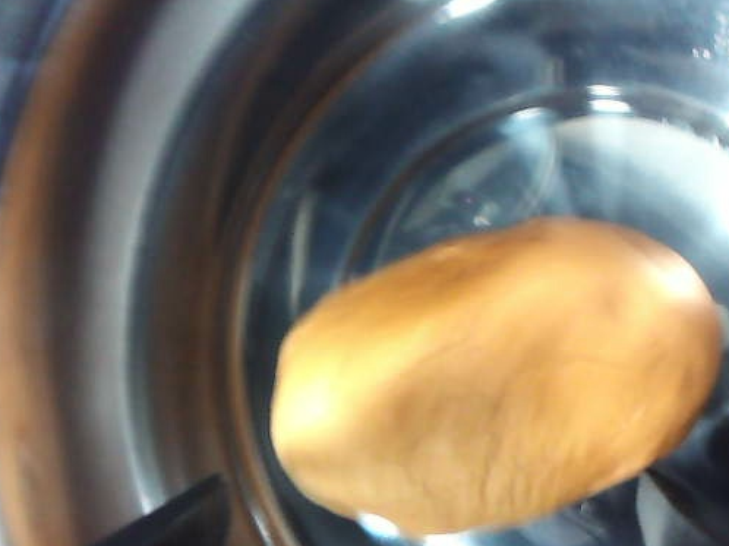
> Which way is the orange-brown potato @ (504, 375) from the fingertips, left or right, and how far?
right by 0.4in
